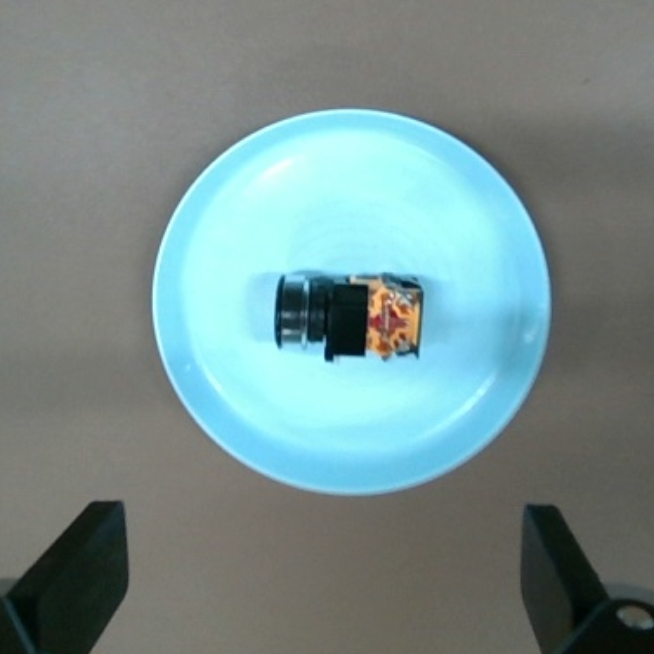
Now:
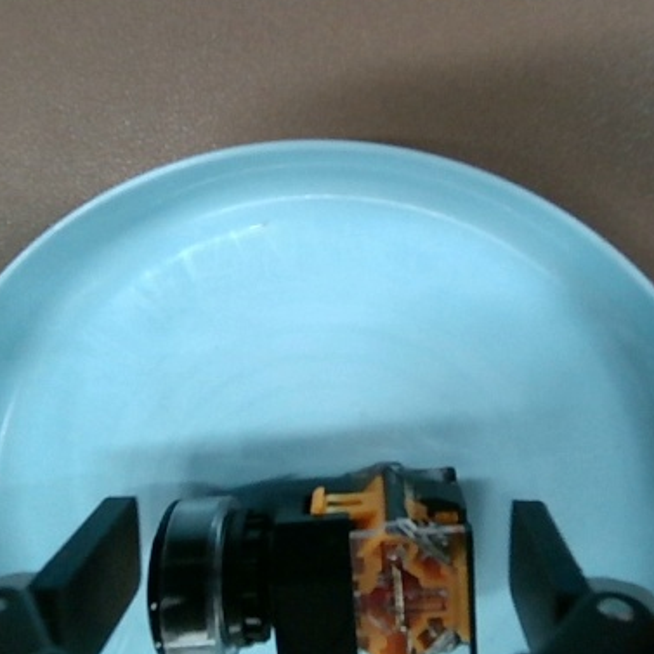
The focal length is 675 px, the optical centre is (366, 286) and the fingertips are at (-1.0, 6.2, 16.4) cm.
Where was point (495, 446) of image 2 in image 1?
[437, 266]
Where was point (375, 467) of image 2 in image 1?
[379, 273]
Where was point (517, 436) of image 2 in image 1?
[448, 263]
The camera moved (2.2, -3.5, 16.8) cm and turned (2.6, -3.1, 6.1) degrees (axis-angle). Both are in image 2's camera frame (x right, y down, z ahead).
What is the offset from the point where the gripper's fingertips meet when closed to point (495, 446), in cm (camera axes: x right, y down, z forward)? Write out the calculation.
Match in image 1: (437, 266)
Lens distortion: small
Without the rotation = (437, 266) rotated by (-2.6, 3.1, -6.1) degrees = (473, 287)
Parallax in y = 287 - 446 = -159 px
Pixels from centre = 287 - 286 = 1 px
Depth = (focal length * move down - pixels from centre * move ahead) / parallax = (675 * (-3.5) - 1 * 16.8) / (-159) = (-2362.5 - 16.8) / (-159) = -2379.3 / (-159) = 15.0 cm
Right of the camera = (x - centre x) * depth / focal length = (495 - 366) * 15.0 / 675 = 2.9 cm
Down from the camera = (y - centre y) * depth / focal length = (446 - 286) * 15.0 / 675 = 3.6 cm
Offset = (right, down, depth) - fingertips = (2.9, 3.6, 15.0) - (-1.0, 6.2, 16.4) = (3.9, -2.6, -1.4) cm
If I closed now, would that point be between the fingertips? no
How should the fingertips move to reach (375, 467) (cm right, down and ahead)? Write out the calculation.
Match in image 1: (379, 273)
Lens distortion: small
Without the rotation = (379, 273) rotated by (-2.6, 3.1, -6.1) degrees = (416, 300)
Parallax in y = 300 - 467 = -167 px
Pixels from centre = 300 - 286 = 14 px
Depth = (focal length * move down - pixels from centre * move ahead) / parallax = (675 * (-3.5) - 14 * 16.8) / (-167) = (-2362.5 - 235.2) / (-167) = -2597.7 / (-167) = 15.6 cm
Right of the camera = (x - centre x) * depth / focal length = (375 - 366) * 15.6 / 675 = 0.2 cm
Down from the camera = (y - centre y) * depth / focal length = (467 - 286) * 15.6 / 675 = 4.2 cm
Offset = (right, down, depth) - fingertips = (0.2, 4.2, 15.6) - (-1.0, 6.2, 16.4) = (1.2, -2.0, -0.8) cm
If I closed now, would that point be between the fingertips? no
